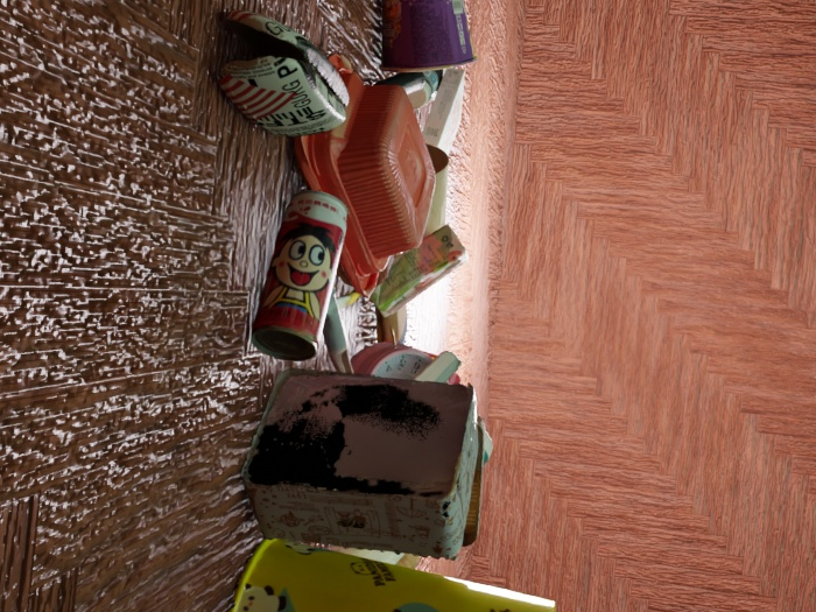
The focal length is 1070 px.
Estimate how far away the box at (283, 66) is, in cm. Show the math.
Opposite edges: (218, 84), (345, 84)
Real size across the view ≈ 9.1 cm
Size in pixels = 345 - 218 = 127 px
Distance from the camera = focal length * real size / size in pixels = 1070 * 9.1 / 127 = 76.7 cm
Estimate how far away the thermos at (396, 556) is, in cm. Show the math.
Opposite edges: (334, 549), (483, 426)
Real size across the view ≈ 21.5 cm
Size in pixels = sqrt((483 - 334)^2 + (549 - 426)^2) = 193 px
Distance from the camera = focal length * real size / size in pixels = 1070 * 21.5 / 193 = 119.2 cm
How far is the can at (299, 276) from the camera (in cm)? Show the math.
Opposite edges: (322, 191), (278, 359)
Real size across the view ≈ 13.9 cm
Size in pixels = sqrt((322 - 278)^2 + (359 - 191)^2) = 174 px
Distance from the camera = focal length * real size / size in pixels = 1070 * 13.9 / 174 = 85.5 cm
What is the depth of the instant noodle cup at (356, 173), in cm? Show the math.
Opposite edges: (330, 54), (408, 250)
Real size across the view ≈ 19.1 cm
Size in pixels = sqrt((408 - 330)^2 + (250 - 54)^2) = 211 px
Distance from the camera = focal length * real size / size in pixels = 1070 * 19.1 / 211 = 96.9 cm
